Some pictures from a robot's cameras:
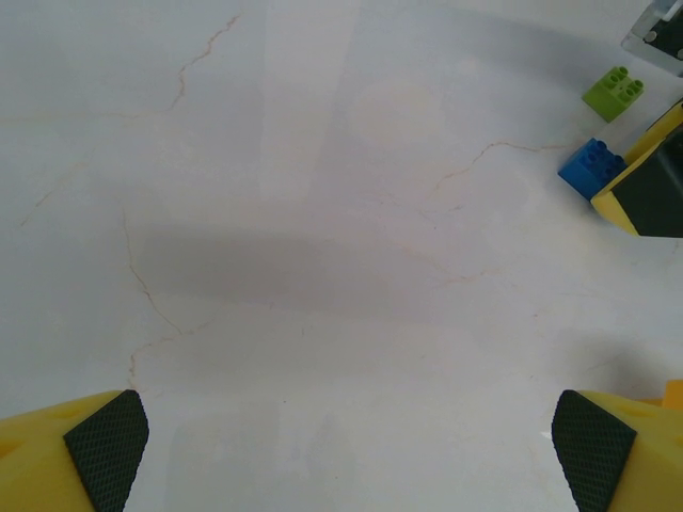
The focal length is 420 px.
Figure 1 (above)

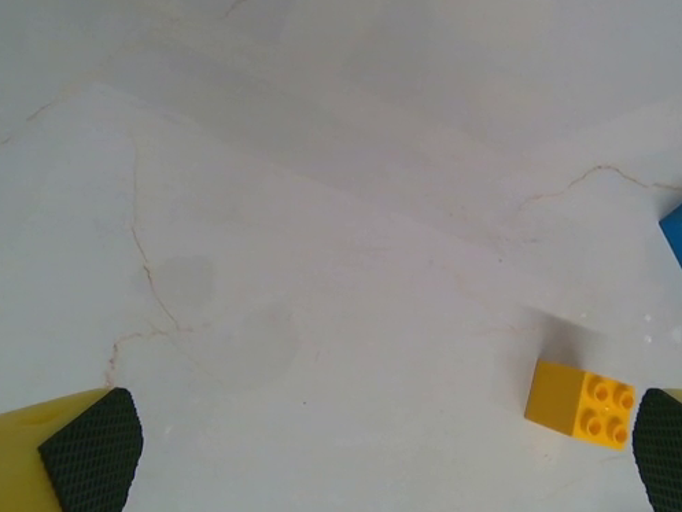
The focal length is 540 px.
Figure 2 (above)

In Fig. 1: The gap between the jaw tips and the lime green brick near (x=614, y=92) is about 36.0 centimetres.
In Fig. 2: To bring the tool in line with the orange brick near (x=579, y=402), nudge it right.
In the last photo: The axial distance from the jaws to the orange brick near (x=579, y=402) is 12.1 centimetres.
